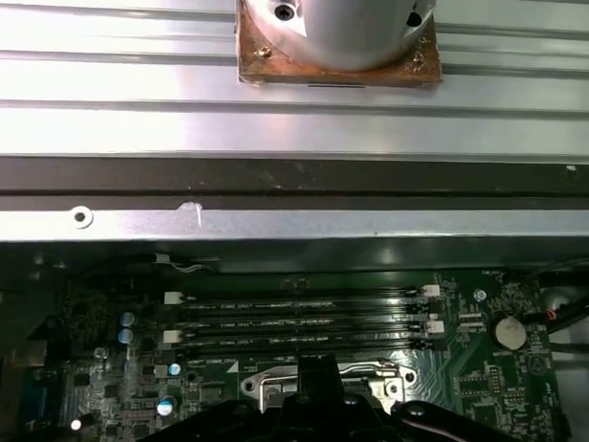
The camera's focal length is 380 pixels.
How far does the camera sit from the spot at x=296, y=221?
8.5 centimeters.
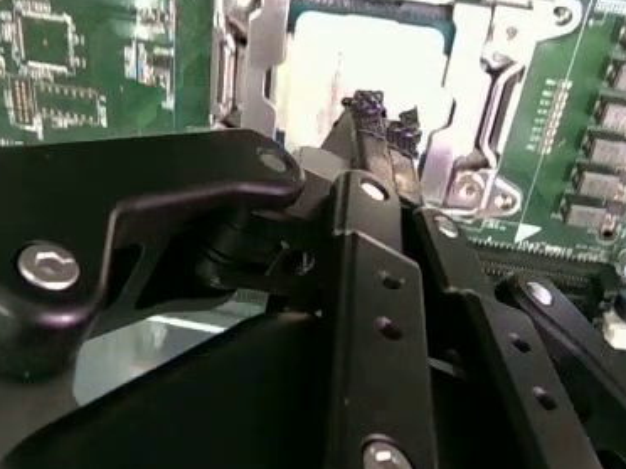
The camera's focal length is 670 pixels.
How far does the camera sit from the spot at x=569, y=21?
16.5 centimeters.
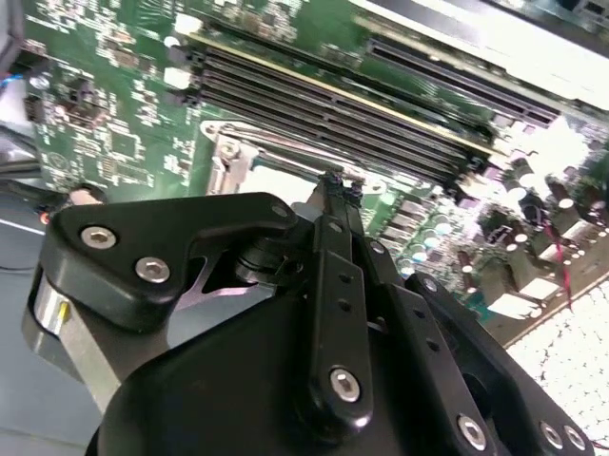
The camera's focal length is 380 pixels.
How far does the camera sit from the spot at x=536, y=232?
21.7 centimeters.
